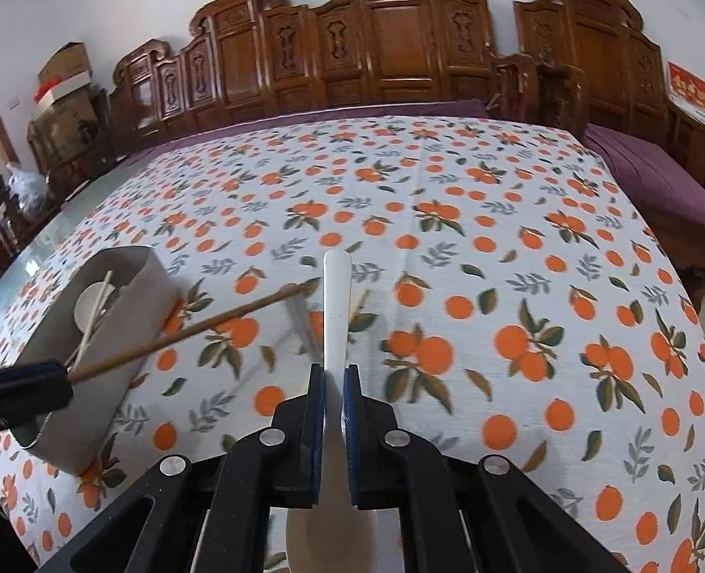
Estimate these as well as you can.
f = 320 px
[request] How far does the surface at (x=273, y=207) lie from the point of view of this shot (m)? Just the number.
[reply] 0.355
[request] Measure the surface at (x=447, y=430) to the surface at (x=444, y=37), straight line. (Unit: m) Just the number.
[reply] 1.264
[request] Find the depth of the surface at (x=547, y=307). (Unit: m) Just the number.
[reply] 0.204
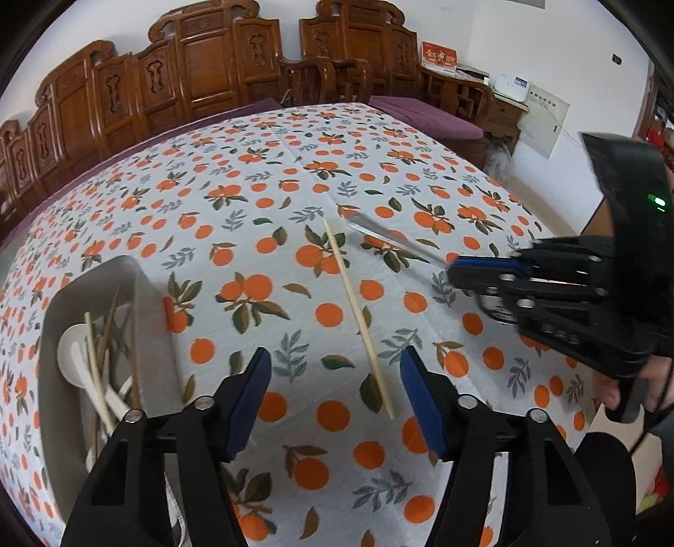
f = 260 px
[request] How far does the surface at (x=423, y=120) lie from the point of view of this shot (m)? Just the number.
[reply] 0.782
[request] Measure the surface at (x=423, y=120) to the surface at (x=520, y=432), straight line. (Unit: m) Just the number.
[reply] 1.021
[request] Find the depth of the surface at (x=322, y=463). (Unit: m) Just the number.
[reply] 0.131
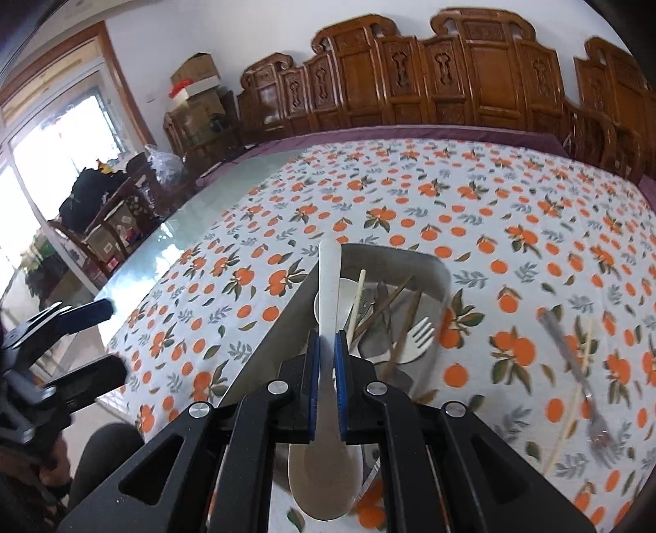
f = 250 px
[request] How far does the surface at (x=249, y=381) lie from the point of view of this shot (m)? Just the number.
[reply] 0.183
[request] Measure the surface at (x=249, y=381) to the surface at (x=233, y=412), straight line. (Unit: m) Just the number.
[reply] 0.122
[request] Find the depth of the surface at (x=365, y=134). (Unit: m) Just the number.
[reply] 1.056
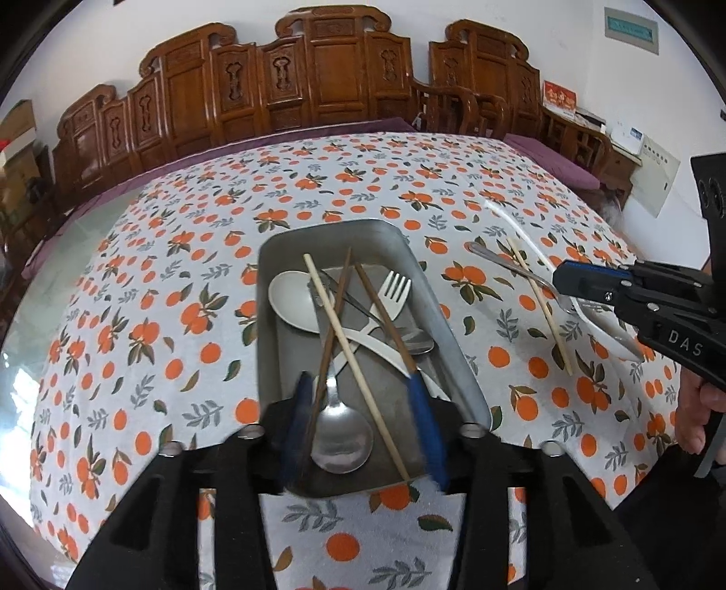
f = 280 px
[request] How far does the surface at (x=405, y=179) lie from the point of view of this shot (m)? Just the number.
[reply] 0.418
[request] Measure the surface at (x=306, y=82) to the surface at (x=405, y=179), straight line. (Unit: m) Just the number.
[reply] 0.984
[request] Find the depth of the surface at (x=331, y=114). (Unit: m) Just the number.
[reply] 1.026
